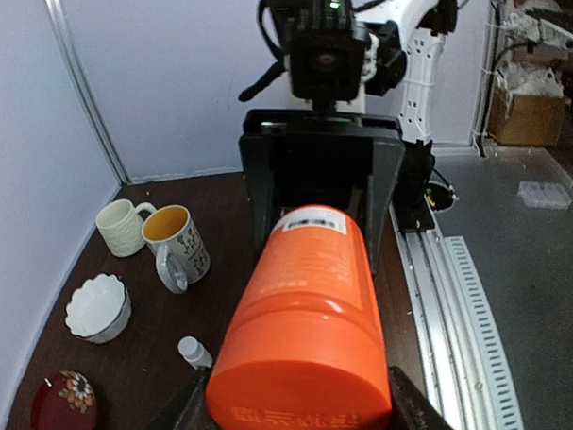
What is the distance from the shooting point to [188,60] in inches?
26.33

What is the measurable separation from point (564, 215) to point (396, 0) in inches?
23.10

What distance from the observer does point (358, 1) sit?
558 millimetres

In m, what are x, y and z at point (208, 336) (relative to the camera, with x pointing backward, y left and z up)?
(-0.461, 0.123, -0.189)

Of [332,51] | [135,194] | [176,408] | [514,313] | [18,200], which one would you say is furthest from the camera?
[135,194]

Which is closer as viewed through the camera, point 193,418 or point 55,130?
point 193,418

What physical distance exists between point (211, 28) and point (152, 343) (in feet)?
2.117

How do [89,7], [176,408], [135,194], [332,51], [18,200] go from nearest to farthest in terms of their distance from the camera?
[176,408], [332,51], [18,200], [89,7], [135,194]

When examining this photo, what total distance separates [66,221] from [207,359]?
52.4 cm

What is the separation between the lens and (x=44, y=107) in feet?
1.896

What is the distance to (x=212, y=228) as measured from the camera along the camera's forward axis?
65.1 cm

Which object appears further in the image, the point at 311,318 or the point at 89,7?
the point at 89,7

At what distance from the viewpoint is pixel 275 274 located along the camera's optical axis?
0.328 feet

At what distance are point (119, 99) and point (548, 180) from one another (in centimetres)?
112.7

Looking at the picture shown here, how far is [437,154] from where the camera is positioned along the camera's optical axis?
28.80 inches

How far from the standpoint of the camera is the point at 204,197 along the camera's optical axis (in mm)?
736

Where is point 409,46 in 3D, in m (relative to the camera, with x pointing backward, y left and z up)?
(-0.435, -0.194, 0.270)

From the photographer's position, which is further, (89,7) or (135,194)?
(135,194)

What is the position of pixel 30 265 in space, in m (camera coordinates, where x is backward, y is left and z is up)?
(-0.524, 0.548, -0.104)

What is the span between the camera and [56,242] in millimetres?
610

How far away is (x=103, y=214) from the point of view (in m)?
0.609

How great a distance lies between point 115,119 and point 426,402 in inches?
36.69

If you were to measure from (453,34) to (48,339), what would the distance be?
1.072m
